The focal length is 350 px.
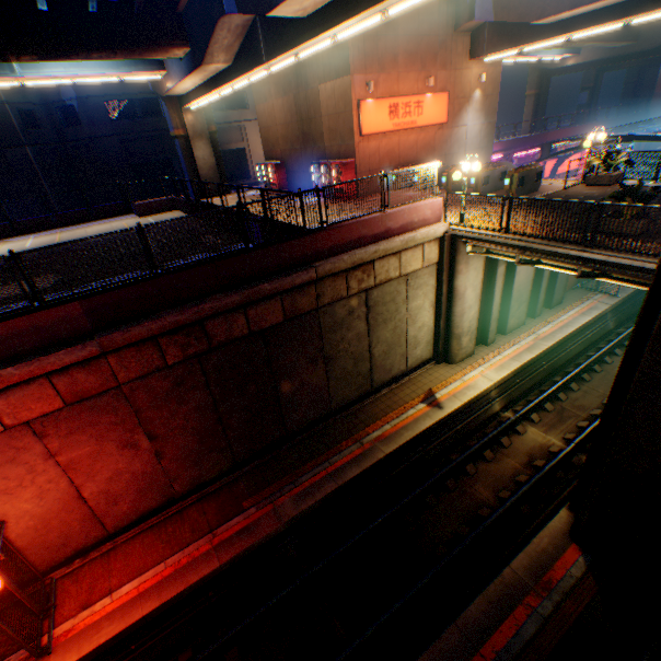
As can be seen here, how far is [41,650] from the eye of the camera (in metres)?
7.96

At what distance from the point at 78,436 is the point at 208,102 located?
21.8 meters

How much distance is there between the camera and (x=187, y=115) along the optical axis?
84.4ft

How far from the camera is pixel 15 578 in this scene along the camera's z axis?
325 inches

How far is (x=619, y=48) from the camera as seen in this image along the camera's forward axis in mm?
38246

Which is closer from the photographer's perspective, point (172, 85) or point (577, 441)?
point (577, 441)

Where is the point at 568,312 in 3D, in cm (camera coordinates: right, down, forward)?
(1273, -94, 1896)

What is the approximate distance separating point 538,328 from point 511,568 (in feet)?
41.2

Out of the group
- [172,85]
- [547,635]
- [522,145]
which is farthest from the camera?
[522,145]

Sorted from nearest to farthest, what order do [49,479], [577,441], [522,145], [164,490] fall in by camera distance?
[49,479] → [164,490] → [577,441] → [522,145]

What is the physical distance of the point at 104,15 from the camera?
14.7 meters

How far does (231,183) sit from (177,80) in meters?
21.2

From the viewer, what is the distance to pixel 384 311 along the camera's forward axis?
13390 millimetres

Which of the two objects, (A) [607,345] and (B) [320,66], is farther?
(B) [320,66]

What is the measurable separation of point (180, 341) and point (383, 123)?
17080mm

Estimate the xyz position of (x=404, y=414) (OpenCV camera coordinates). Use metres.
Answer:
(2.88, 3.28, 13.64)

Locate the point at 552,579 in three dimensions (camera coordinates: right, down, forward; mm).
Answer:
(5299, 5964, 8324)

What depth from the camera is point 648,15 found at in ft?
50.8

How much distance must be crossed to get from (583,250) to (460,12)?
58.9ft

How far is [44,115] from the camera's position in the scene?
31.1m

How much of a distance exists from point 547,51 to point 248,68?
128 ft

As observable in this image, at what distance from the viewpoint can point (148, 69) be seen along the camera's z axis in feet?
66.4
